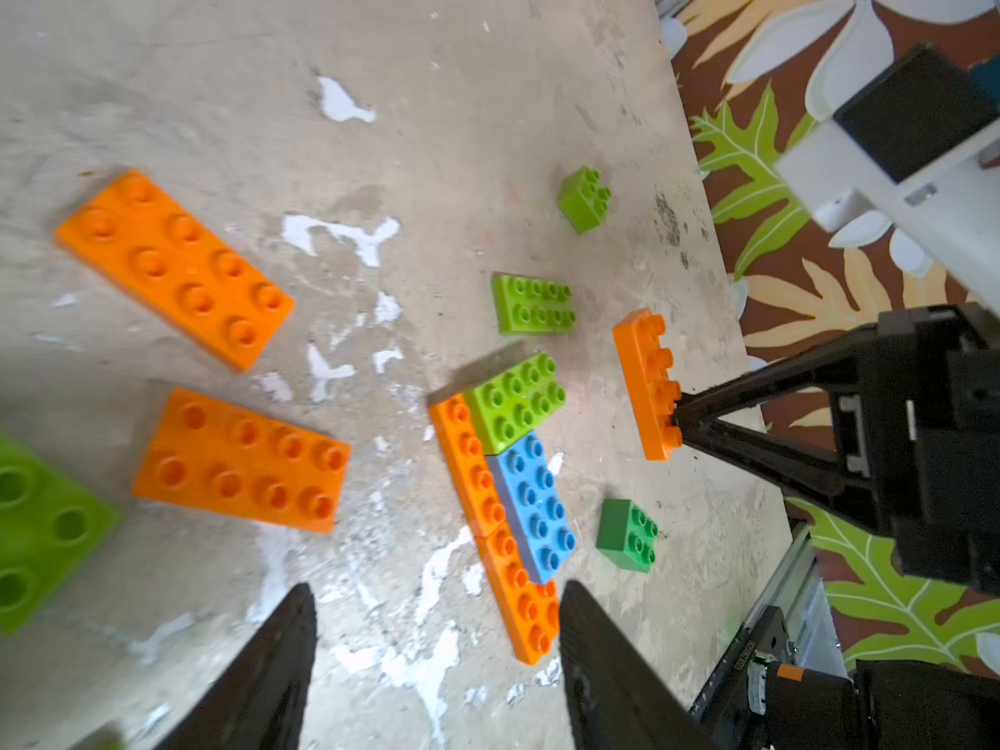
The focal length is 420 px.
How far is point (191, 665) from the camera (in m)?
0.129
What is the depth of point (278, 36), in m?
0.190
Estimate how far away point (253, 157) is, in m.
0.171
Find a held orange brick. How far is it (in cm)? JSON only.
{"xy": [649, 382], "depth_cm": 19.7}
